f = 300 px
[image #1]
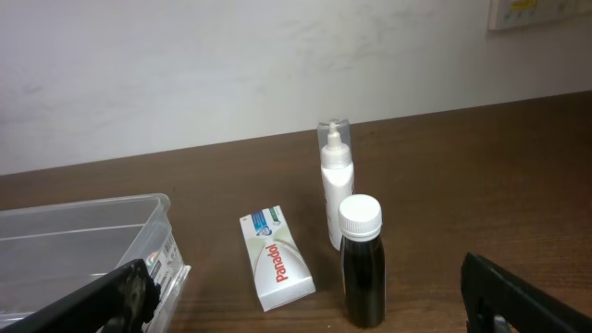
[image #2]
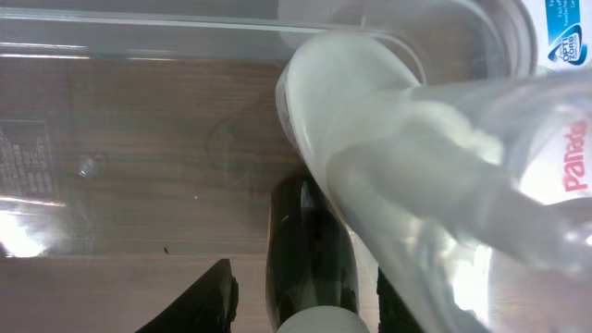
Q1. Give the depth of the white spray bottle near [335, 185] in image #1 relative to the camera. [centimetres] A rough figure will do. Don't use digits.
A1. Twenty-eight centimetres

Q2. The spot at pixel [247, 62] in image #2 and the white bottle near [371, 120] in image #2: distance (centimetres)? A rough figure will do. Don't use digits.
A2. Seven centimetres

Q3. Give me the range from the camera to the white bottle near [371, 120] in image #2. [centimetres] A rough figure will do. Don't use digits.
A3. Thirteen centimetres

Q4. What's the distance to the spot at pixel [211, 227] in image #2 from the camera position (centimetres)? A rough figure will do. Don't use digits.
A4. Eighteen centimetres

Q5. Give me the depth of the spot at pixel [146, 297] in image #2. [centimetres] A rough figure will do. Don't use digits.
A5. Nineteen centimetres

